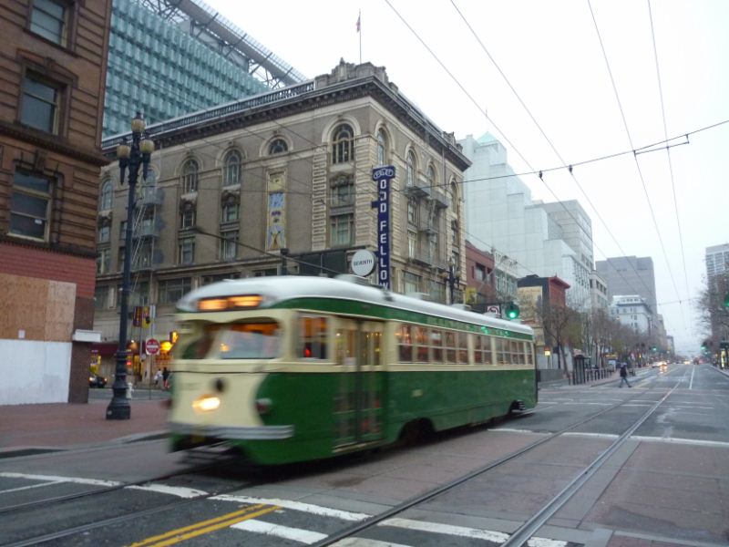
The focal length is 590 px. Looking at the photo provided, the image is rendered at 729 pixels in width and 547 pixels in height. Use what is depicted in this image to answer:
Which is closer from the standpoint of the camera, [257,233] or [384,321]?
[384,321]

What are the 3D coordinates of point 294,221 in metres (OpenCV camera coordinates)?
(-4.78, -3.53, 40.19)

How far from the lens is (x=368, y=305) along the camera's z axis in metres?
10.3

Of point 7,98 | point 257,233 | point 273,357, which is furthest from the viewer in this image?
point 257,233

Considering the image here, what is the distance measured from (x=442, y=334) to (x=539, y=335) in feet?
202

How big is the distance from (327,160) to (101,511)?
112 ft

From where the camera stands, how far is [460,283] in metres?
49.1

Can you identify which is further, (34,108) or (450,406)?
(34,108)

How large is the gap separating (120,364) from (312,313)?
11043 millimetres

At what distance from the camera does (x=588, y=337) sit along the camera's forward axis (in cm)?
6794

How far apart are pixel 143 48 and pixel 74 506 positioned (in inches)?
3303

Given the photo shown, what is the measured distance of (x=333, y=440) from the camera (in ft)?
29.8

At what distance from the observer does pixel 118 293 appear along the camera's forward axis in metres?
47.4

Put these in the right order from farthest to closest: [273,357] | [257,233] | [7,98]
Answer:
1. [257,233]
2. [7,98]
3. [273,357]

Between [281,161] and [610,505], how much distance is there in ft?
119

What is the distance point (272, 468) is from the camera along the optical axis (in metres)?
9.38

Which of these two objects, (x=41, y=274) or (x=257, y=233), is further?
(x=257, y=233)

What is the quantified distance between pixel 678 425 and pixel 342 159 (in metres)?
27.4

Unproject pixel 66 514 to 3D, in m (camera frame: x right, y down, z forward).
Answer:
(-3.35, 2.71, 6.60)

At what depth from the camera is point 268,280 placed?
9.09 meters

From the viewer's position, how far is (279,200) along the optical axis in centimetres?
4084

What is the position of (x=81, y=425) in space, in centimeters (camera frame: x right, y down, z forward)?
(-766, 411, 1588)

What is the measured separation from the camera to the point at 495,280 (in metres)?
56.4
